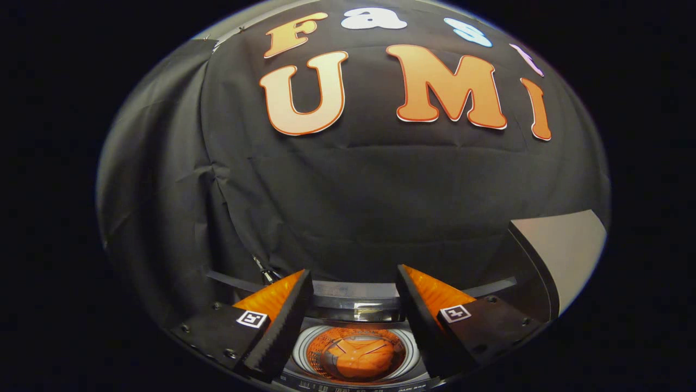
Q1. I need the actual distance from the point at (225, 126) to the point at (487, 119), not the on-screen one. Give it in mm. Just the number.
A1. 940

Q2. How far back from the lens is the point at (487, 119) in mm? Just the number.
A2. 370

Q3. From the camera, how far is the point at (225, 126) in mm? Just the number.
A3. 516

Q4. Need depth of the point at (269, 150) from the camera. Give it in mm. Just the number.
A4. 579

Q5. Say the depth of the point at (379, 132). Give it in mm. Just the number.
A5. 473

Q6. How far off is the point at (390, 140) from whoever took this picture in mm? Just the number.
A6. 478

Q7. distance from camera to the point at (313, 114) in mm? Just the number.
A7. 485

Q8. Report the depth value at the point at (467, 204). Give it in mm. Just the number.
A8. 508

